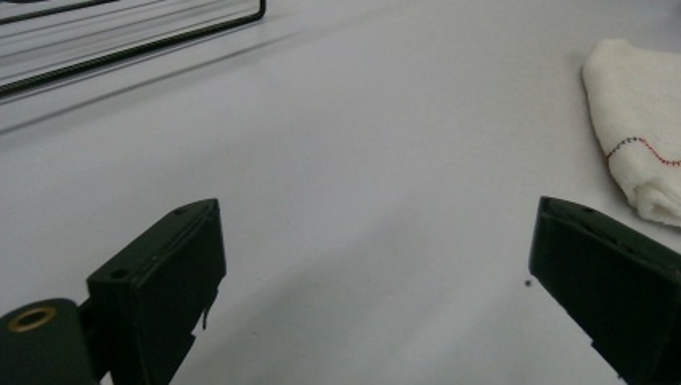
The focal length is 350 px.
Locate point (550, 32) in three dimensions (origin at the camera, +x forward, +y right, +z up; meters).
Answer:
(0.274, 0.166, 0.127)

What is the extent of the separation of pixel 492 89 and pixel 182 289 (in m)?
0.22

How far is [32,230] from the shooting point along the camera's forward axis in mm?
136

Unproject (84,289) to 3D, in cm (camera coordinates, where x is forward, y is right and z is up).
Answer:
(12.6, -9.4, -3.5)

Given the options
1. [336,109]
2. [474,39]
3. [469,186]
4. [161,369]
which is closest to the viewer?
[161,369]

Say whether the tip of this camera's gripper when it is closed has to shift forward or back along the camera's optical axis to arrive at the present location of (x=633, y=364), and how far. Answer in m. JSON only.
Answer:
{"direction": "back", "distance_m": 0.045}

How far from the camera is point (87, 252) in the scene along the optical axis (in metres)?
0.13

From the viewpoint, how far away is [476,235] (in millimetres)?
159

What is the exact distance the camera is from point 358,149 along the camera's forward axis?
0.18 meters

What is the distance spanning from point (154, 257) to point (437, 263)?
0.12 m

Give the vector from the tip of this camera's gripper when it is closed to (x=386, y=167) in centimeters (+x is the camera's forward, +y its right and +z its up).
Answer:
(6.2, 1.3, 2.0)

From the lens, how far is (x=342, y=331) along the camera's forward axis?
0.13 metres

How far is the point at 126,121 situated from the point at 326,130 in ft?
0.33

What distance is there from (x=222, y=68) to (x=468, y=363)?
0.638ft

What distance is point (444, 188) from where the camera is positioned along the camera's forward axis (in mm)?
172

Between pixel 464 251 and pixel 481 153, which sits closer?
pixel 464 251

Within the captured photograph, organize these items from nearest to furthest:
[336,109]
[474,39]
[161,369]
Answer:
[161,369] < [336,109] < [474,39]

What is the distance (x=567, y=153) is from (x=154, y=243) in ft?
0.69

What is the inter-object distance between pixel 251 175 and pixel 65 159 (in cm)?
8.4

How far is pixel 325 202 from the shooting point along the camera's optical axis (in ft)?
0.52

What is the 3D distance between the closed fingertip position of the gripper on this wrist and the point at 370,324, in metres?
0.05

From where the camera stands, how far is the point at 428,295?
140 millimetres

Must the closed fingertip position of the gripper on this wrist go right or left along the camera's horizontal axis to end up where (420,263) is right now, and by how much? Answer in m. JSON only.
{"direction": "right", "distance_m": 0.024}

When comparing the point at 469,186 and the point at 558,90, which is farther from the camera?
the point at 558,90

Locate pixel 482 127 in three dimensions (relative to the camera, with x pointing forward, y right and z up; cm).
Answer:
(20.1, 8.2, 3.8)

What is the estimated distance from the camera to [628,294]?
0.07m

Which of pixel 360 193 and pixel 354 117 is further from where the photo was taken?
pixel 354 117
